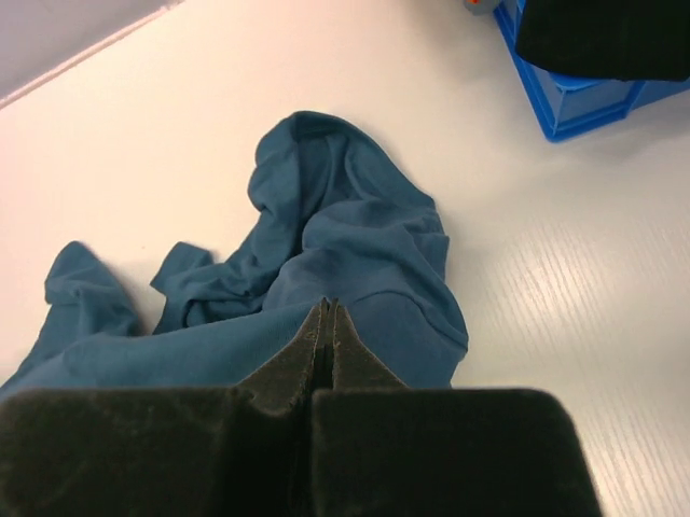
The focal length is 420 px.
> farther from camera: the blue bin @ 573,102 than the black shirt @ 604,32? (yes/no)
yes
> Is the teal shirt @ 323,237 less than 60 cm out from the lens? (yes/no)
yes
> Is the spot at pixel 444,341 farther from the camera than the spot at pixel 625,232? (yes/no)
no
